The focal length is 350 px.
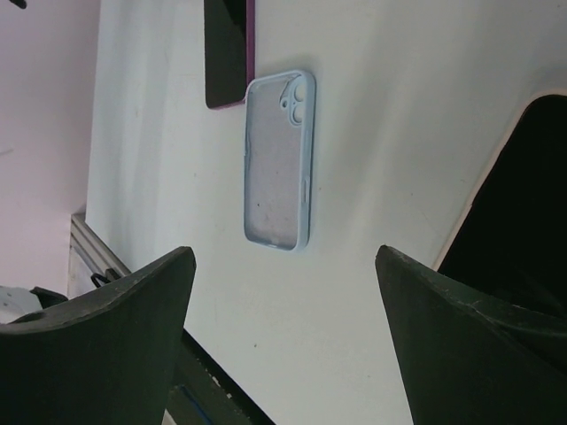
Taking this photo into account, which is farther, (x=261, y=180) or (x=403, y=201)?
(x=261, y=180)

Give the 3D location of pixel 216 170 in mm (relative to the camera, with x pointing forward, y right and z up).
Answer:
(377, -74, 41)

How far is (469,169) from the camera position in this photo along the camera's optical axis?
20.9 cm

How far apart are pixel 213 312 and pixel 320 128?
0.790ft

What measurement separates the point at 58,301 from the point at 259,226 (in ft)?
1.061

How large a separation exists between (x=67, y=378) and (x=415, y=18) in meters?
0.257

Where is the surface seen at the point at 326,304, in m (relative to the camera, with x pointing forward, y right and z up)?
(0.285, 0.034, -0.079)

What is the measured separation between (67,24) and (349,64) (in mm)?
564

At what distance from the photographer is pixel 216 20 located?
1.176 feet

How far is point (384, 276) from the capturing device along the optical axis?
138 mm

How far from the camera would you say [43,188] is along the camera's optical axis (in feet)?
2.147

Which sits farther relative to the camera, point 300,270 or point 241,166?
point 241,166

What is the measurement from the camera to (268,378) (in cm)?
33.7

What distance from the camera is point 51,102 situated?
0.611 m

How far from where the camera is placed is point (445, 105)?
0.215 metres

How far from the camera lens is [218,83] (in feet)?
1.194

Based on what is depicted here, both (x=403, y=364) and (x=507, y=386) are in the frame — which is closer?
(x=507, y=386)

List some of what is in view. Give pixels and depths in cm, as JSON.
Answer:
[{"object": "cream-edged phone", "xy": [523, 204], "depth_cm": 18.0}]
